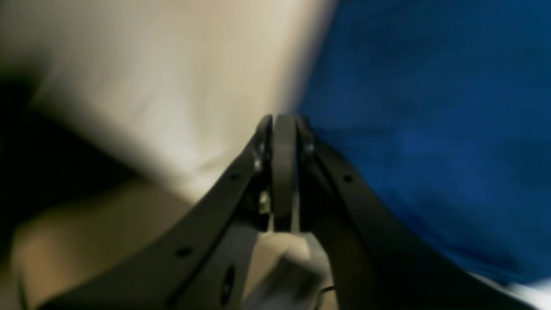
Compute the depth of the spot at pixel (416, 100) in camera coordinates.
It's about 6.6 inches away.
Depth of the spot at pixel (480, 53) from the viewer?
About 5.8 inches from the camera.
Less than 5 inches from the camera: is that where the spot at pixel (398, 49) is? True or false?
False
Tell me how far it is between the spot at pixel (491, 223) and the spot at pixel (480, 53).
That's roughly 4.2 inches.
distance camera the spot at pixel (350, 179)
Roughly 3.2 inches from the viewpoint.
